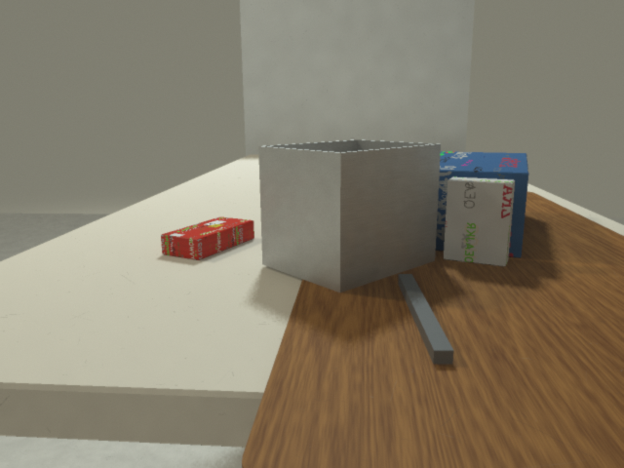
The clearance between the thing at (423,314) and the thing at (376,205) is 1.5 cm.
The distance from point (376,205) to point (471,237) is 9.5 cm.
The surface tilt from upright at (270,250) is 0 degrees.
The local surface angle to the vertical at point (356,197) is 0 degrees.
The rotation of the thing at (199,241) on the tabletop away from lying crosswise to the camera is 62 degrees.
